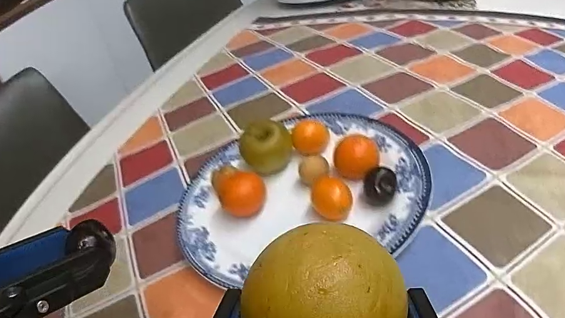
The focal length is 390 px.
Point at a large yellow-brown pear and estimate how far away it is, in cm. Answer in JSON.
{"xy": [323, 302], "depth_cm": 9.6}
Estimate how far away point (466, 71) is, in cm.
45.2
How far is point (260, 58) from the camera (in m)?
0.58
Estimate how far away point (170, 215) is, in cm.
34.3
